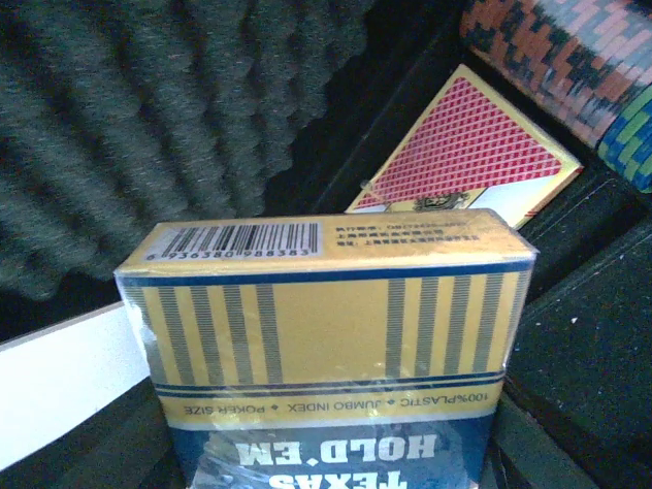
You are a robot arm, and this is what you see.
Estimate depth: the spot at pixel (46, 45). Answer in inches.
3.6 in
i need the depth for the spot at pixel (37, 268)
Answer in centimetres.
13.8 cm
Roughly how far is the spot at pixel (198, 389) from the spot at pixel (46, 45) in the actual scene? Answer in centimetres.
8.4 cm
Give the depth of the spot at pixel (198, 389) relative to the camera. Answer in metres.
0.070 m
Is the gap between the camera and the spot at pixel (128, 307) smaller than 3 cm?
no
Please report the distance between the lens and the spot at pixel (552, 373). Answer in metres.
0.167 m
